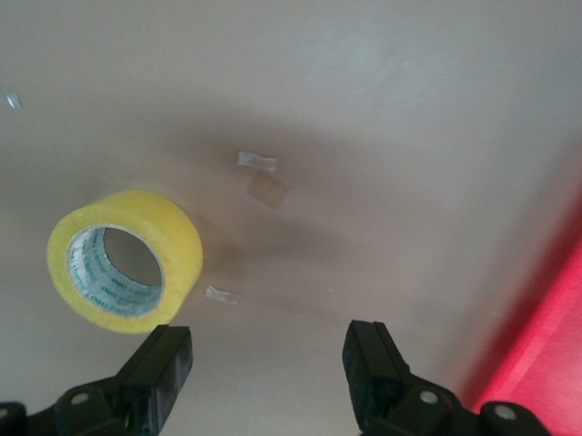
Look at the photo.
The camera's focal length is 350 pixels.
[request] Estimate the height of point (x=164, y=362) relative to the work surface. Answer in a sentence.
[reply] Measured up from the work surface, point (x=164, y=362) is at 16.0 centimeters.
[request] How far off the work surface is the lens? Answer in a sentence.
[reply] The lens's height over the work surface is 28.0 centimeters.
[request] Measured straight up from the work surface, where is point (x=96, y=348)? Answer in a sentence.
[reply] Point (x=96, y=348) is 0.0 centimeters above the work surface.
